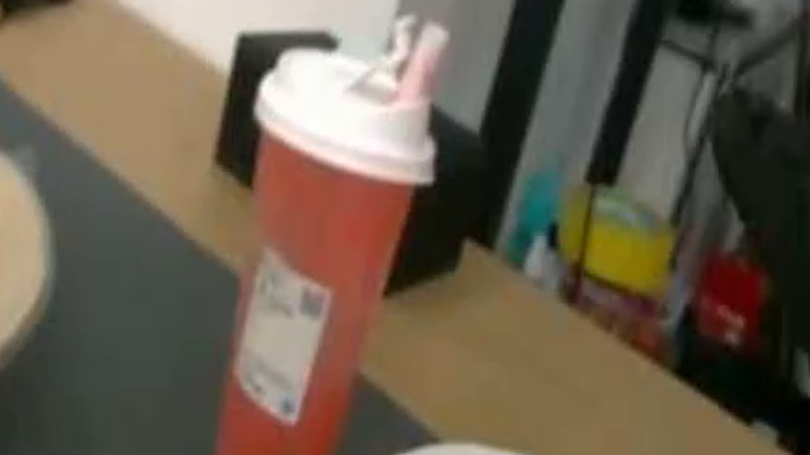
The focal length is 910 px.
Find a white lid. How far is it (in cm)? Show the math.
Pixel: (335, 105)
Endpoints: (260, 84), (430, 141)
Size in pixels = √((430 − 260)² + (141 − 84)²) = 179 px
True size ≈ 8.4 cm
Depth = focal length × true size ÷ size in pixels = 910 × 8.4 ÷ 179 = 42.7 cm
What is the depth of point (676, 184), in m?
1.807
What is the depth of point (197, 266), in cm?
68.4
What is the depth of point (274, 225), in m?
0.425
